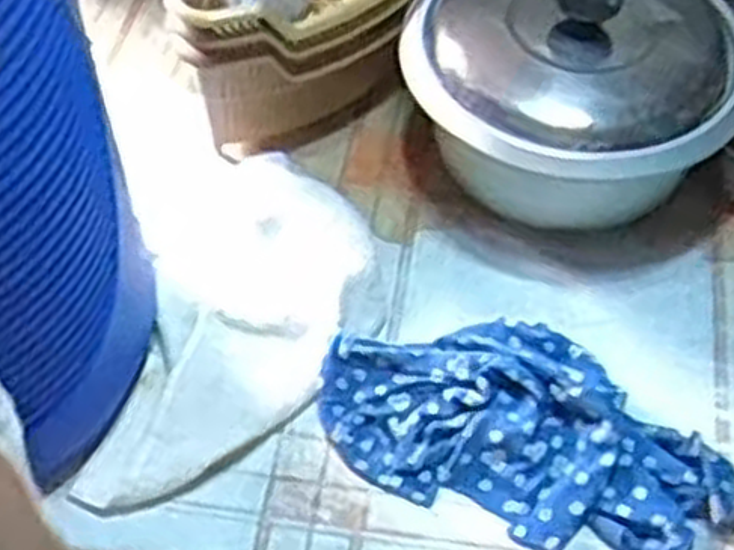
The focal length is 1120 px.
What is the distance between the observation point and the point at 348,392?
2.574 feet

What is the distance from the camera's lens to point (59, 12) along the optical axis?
56.6cm

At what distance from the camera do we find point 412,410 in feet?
2.533

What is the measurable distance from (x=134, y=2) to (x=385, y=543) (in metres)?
0.581

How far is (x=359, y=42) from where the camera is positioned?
0.892m

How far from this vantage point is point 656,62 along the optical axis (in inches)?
32.18

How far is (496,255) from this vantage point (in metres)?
0.878

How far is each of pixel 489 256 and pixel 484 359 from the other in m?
0.134

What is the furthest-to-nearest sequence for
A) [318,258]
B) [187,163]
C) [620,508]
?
1. [187,163]
2. [318,258]
3. [620,508]

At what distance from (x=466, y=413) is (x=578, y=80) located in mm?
253

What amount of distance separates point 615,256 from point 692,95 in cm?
13.7

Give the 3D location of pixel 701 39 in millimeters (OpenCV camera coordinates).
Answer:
(252, -177, 839)

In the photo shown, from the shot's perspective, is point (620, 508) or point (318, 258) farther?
point (318, 258)

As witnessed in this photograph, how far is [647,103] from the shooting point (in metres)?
0.800

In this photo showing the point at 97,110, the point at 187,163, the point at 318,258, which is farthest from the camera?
the point at 187,163

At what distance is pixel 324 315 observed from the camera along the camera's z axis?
814mm

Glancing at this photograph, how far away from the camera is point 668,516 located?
28.55 inches

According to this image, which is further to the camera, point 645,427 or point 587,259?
point 587,259

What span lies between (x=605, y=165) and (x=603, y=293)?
11.3 cm

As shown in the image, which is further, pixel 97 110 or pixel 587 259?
pixel 587 259

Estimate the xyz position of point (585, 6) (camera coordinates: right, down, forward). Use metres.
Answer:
(0.161, -0.198, 0.821)

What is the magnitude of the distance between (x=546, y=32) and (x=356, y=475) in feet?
1.143

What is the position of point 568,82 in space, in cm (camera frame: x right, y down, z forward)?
(14.5, -13.9, 80.3)
